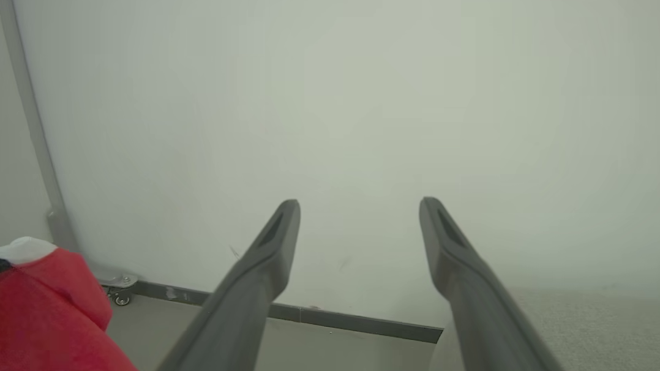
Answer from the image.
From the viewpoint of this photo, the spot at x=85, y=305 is 23 cm away.
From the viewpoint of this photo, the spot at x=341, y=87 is 60 cm away.
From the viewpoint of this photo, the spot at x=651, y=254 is 56 cm away.
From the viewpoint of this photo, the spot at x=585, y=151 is 53 cm away.
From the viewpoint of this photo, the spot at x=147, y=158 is 75 cm away.
